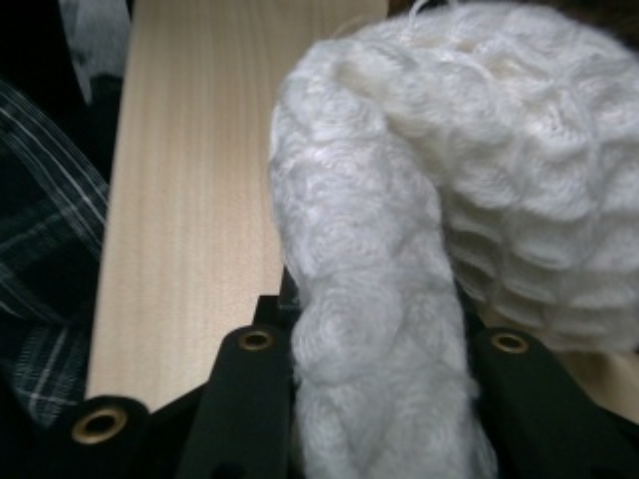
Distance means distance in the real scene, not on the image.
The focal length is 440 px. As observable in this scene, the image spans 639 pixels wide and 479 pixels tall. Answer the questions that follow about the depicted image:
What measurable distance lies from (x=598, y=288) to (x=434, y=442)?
0.178 feet

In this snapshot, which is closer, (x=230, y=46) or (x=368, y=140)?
(x=368, y=140)

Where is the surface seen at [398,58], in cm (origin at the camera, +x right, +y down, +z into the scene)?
(1.5, -3.5, 8.4)

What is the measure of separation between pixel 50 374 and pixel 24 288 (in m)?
0.039

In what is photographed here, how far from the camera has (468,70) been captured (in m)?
0.083

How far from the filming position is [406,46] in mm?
87

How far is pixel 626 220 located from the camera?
81 millimetres

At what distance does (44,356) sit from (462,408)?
18.8cm

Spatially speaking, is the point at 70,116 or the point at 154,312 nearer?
the point at 154,312

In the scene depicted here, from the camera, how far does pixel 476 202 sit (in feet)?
0.276

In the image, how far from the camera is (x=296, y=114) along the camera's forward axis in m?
0.088

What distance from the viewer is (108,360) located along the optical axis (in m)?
0.130

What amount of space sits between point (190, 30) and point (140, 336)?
0.444ft

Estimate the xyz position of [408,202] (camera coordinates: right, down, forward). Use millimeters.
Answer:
(15, -6, 75)

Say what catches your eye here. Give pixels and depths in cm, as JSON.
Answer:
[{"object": "cloth", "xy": [382, 340], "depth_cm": 6.3}]

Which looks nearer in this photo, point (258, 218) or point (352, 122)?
point (352, 122)

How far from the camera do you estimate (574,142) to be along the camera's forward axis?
0.077 m

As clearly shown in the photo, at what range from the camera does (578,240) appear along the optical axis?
0.082 metres
